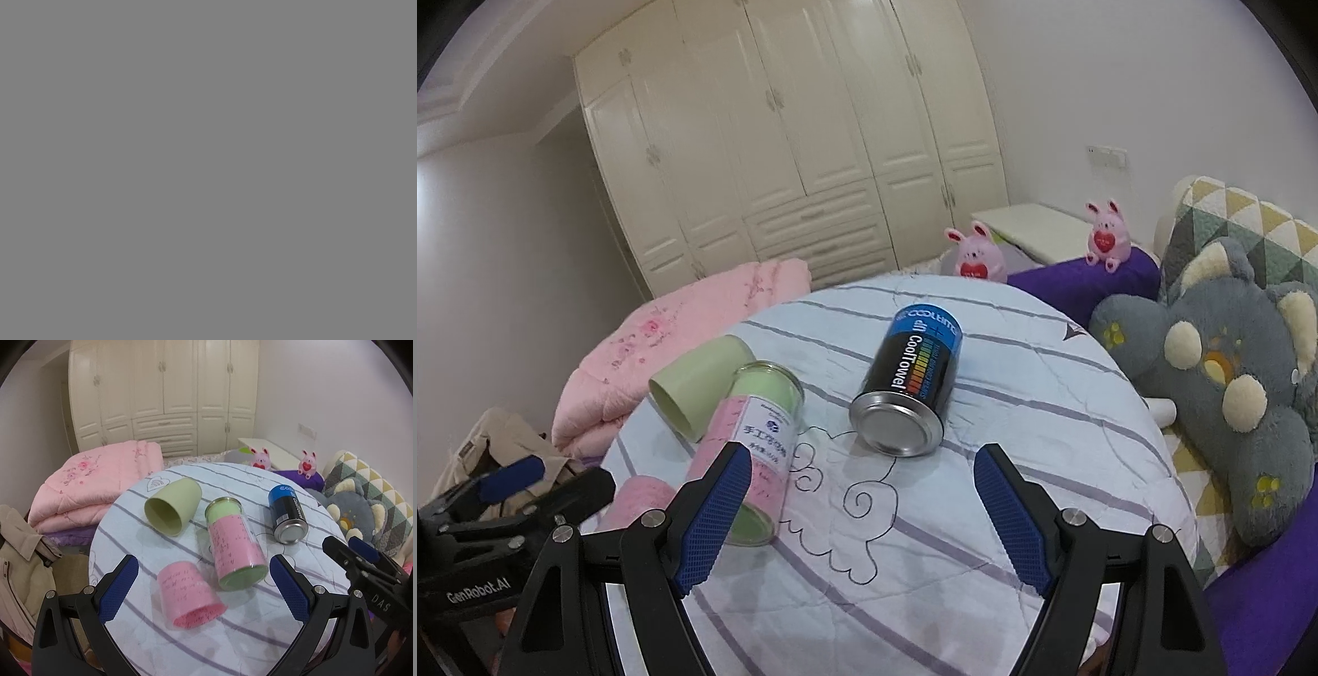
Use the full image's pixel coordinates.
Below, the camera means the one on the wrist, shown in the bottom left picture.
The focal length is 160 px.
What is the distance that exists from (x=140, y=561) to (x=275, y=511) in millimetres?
247

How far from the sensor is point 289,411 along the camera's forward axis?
3.915 ft

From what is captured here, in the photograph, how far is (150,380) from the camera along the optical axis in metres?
1.261

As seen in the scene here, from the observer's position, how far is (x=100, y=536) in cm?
26.4

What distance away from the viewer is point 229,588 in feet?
0.630

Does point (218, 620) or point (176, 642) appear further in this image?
point (218, 620)

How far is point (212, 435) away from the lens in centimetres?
188.8

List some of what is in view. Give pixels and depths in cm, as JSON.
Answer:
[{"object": "pink cup", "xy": [190, 594], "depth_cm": 14.2}, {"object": "table", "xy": [244, 637], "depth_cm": 14.5}]

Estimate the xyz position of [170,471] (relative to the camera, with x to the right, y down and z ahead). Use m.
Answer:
(-0.095, -0.117, 0.455)

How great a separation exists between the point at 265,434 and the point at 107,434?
1.931m

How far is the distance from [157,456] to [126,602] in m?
1.181

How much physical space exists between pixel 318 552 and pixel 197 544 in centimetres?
23.1

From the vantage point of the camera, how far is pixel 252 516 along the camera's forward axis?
1.029ft

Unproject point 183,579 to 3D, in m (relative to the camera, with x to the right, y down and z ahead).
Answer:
(-0.020, 0.073, 0.158)

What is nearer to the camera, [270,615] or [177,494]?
[270,615]

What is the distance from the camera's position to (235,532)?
20.1cm

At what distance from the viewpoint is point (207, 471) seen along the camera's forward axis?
457 millimetres

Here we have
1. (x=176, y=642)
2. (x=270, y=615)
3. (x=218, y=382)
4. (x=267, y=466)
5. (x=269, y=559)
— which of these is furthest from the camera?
(x=218, y=382)
